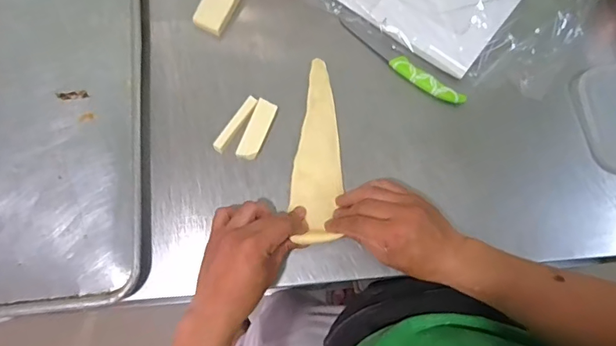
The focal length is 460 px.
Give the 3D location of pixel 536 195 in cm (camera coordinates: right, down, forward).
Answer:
(27.5, 2.8, 55.4)

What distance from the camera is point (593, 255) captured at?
0.542 meters

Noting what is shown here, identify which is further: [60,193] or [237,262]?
[60,193]

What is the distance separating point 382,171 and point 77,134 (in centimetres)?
37.0

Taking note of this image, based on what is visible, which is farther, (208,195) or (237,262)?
(208,195)

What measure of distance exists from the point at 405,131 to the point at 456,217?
12.0cm

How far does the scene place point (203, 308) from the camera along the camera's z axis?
440 millimetres

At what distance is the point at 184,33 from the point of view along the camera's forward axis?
61.0 cm

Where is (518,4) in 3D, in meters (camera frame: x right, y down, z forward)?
(0.281, -0.225, 0.616)

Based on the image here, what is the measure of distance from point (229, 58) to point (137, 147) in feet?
0.528

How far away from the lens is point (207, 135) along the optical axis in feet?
1.843

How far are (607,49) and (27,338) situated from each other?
2.091m

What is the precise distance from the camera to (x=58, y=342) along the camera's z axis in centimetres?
187.7

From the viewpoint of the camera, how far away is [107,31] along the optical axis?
0.594m

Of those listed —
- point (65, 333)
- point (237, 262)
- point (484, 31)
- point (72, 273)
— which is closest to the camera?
point (237, 262)

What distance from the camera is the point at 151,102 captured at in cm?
56.9

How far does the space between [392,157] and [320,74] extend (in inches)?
5.48

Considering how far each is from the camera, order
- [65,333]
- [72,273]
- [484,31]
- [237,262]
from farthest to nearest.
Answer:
[65,333]
[484,31]
[72,273]
[237,262]

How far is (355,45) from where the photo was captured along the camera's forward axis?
23.50 inches

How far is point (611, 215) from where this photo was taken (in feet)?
1.796

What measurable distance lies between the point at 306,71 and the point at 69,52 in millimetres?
303

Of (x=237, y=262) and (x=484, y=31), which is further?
(x=484, y=31)

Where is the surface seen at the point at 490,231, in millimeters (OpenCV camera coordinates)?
(216, 70, 547)
